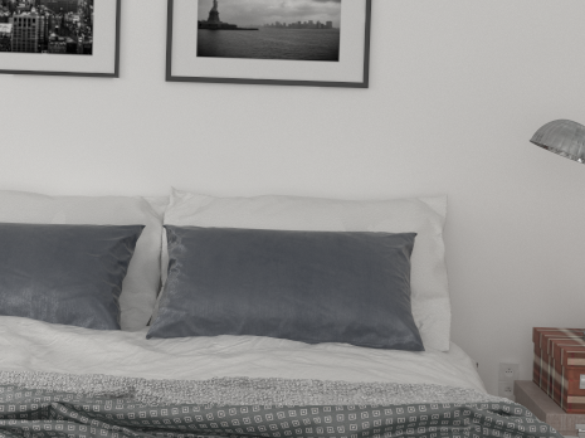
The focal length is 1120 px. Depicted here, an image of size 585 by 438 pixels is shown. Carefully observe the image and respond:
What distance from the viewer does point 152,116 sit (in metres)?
3.98

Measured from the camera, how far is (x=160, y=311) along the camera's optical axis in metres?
3.35

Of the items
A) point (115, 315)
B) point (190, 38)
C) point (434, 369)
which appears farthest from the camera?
point (190, 38)

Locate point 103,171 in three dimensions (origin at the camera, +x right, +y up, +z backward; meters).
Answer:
(-0.67, 0.17, -4.00)

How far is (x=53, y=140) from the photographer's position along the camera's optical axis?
3.99 metres

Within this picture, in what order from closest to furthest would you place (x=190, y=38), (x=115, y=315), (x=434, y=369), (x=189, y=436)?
(x=189, y=436) < (x=434, y=369) < (x=115, y=315) < (x=190, y=38)

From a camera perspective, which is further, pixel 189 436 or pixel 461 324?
pixel 461 324

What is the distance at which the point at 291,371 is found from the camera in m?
2.76

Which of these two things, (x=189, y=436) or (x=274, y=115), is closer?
(x=189, y=436)

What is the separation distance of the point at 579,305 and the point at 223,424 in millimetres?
2195

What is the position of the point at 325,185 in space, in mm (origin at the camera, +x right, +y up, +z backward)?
(117, 119, -3988)

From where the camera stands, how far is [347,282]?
336cm

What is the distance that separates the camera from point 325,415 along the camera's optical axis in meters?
2.11

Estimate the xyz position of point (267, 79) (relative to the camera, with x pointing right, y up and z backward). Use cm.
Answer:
(-9, 49, -396)

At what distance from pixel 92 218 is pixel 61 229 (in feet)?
0.69

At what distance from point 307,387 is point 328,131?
156 centimetres

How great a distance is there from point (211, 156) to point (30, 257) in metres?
0.84

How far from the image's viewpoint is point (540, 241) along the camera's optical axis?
157 inches

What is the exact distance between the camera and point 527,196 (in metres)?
3.98

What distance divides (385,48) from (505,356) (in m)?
1.19

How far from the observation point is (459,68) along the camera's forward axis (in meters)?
3.96

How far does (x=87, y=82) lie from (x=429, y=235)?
1.33 m

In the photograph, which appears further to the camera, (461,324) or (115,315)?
(461,324)
